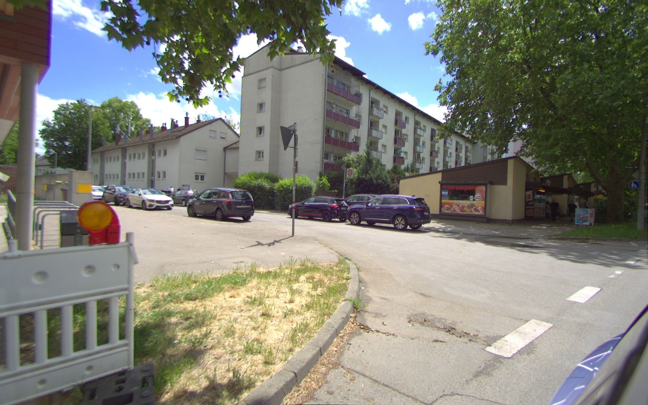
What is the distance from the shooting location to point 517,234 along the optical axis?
15283 millimetres

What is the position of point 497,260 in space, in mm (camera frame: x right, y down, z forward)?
(4502, 1508, 8498)

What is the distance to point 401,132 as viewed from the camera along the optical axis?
52823mm

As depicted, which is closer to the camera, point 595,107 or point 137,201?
point 595,107

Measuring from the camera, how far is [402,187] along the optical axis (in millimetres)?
26732

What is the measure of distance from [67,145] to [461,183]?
68674mm

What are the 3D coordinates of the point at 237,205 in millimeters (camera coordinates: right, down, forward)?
(-3973, 315, 16281)

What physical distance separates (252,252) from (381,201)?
1194 cm

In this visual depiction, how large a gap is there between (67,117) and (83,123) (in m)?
2.78

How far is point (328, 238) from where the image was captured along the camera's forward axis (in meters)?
11.7

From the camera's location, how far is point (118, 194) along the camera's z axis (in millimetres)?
25898

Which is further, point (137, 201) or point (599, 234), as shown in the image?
point (137, 201)

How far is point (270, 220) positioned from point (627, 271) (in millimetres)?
13700

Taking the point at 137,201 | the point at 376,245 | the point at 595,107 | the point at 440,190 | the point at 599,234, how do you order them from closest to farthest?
the point at 376,245 → the point at 599,234 → the point at 595,107 → the point at 137,201 → the point at 440,190

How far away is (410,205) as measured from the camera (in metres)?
16.1

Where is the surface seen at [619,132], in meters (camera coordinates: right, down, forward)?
(18.09, -3.85, 20.18)

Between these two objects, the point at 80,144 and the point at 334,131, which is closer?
the point at 334,131

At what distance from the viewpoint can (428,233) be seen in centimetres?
1494

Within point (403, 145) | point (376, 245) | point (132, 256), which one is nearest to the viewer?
point (132, 256)

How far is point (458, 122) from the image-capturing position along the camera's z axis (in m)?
25.0

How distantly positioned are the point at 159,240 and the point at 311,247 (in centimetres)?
406

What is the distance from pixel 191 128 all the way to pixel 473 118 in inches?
1277

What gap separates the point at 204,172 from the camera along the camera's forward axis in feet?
141
